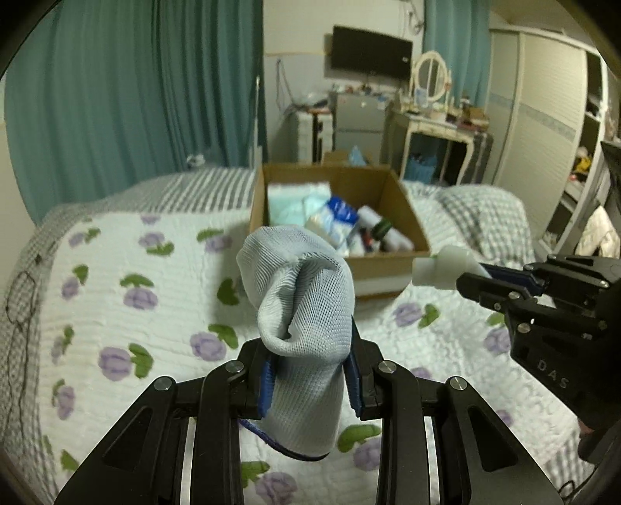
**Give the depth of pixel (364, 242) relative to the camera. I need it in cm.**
32.7 centimetres

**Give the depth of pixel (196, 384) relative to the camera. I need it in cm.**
6.9 centimetres

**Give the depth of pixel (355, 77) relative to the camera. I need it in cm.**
157.0 centimetres

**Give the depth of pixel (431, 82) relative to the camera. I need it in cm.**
153.8 centimetres

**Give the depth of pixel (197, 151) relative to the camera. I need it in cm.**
188.3 centimetres

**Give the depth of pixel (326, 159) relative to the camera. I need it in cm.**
168.5 centimetres

